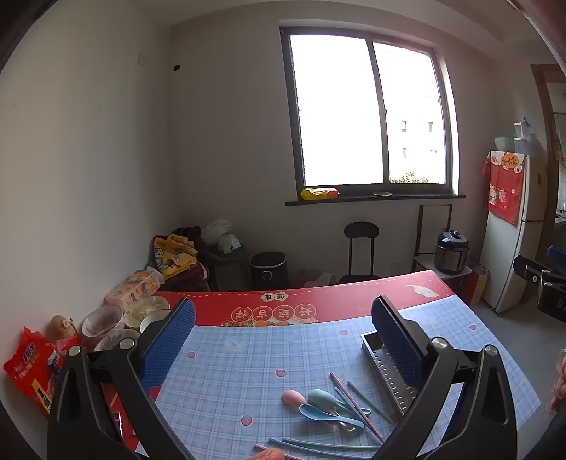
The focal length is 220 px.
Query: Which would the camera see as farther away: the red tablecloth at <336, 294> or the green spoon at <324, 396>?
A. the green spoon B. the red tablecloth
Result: B. the red tablecloth
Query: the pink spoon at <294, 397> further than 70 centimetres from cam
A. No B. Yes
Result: A. No
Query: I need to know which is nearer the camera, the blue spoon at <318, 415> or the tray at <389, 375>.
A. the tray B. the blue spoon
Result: B. the blue spoon
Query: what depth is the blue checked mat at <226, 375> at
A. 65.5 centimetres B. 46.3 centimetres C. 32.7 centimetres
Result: B. 46.3 centimetres
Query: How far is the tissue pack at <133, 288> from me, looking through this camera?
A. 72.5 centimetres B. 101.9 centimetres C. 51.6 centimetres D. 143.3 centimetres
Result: A. 72.5 centimetres
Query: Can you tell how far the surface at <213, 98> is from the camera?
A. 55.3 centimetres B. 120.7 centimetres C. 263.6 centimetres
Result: B. 120.7 centimetres
